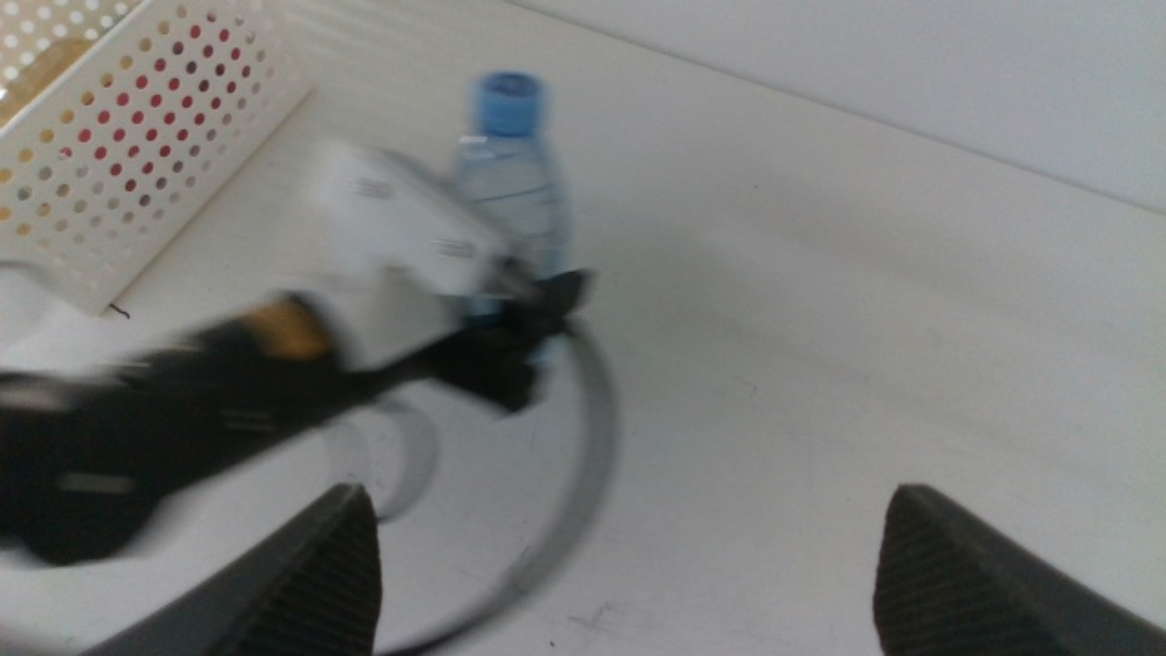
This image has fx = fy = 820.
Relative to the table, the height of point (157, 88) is 0.098 m.
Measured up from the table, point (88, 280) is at 0.031 m.
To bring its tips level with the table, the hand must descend 0.309 m.
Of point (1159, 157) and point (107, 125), point (1159, 157) is lower.
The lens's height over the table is 0.429 m.
